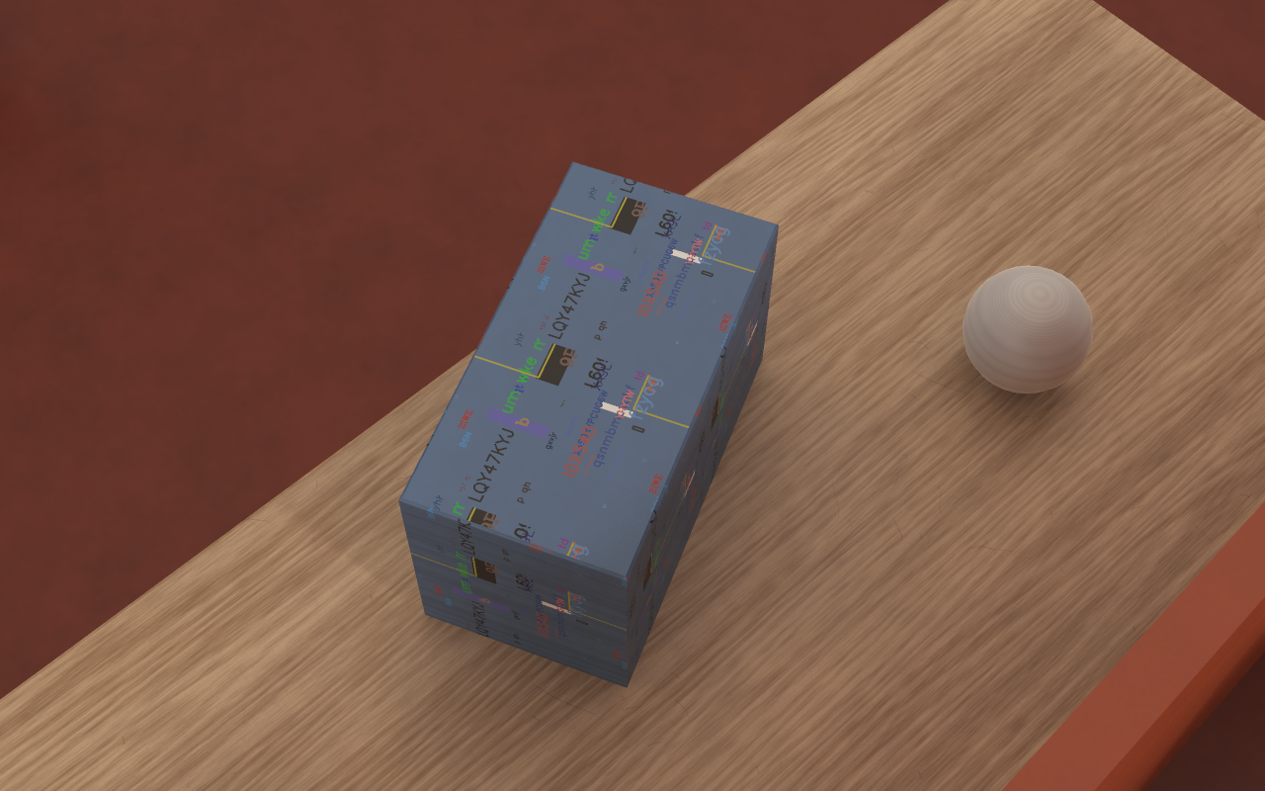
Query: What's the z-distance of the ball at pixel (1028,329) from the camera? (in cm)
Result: Close to 53.2 cm.
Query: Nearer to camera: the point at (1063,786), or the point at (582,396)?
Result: Closer: the point at (1063,786)
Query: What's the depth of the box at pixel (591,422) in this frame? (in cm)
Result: About 47.2 cm from the camera.
